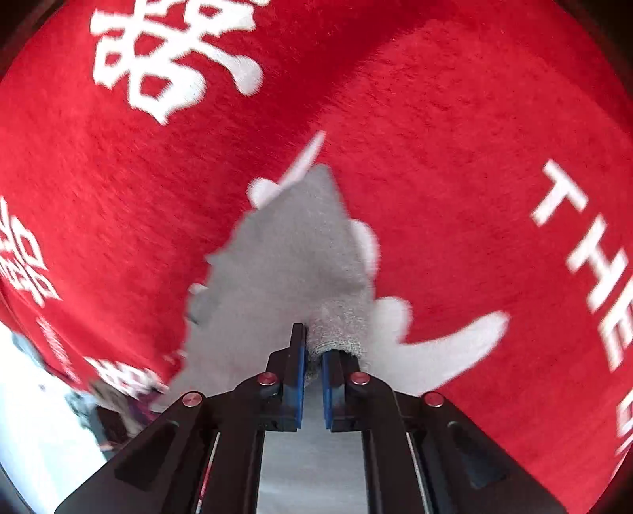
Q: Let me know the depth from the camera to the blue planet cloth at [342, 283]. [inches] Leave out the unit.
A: not found
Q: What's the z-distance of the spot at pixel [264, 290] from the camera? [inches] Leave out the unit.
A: 8.5
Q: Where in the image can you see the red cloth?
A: [475, 119]
